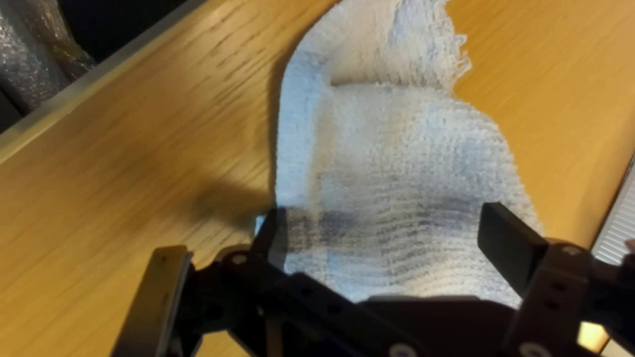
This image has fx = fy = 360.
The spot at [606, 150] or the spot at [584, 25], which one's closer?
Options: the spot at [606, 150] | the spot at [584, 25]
the spot at [584, 25]
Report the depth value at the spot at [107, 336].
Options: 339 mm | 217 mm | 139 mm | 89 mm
139 mm
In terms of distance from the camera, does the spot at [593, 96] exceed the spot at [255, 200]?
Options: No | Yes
Yes
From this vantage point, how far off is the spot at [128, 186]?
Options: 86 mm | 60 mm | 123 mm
123 mm
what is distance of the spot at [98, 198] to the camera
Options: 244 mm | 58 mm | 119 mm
119 mm
